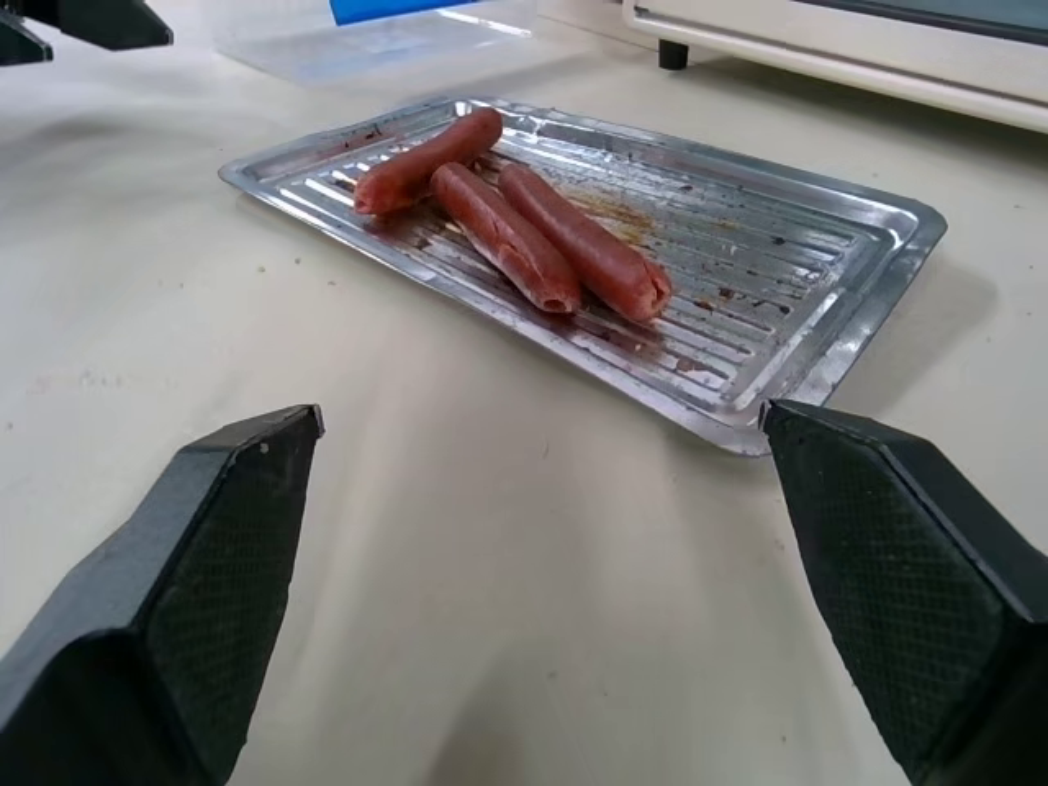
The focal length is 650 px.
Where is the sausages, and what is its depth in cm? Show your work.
Position in the image: (524, 228)
Edges: (487, 259), (527, 220)
Size in the image = √((527 − 487)² + (259 − 220)²) = 56 px
True size ≈ 1.7 cm
Depth = focal length × true size / size in the image = 650 × 1.7 / 56 = 19.7 cm
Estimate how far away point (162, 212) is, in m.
0.244
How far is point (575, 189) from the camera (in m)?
0.253
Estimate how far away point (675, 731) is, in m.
0.102
